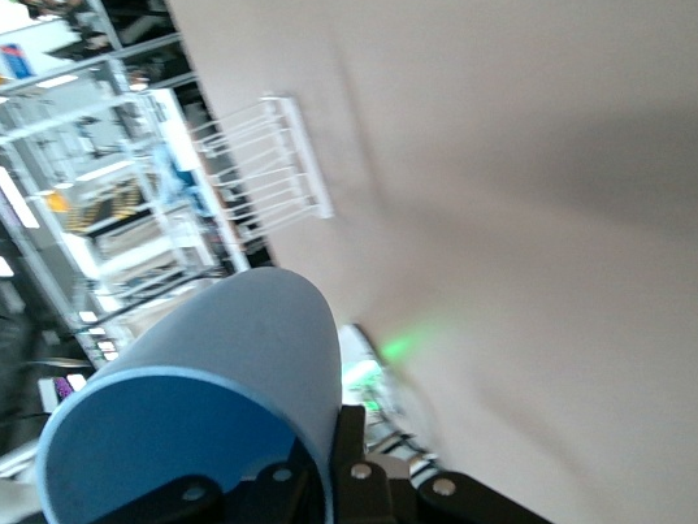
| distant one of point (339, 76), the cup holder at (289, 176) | The cup holder at (289, 176). |
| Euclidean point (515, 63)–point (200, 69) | 131.4cm. |
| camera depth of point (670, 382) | 38.1cm. |
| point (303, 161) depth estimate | 94.8cm. |
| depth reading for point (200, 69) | 148.7cm. |
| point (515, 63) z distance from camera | 37.8cm. |
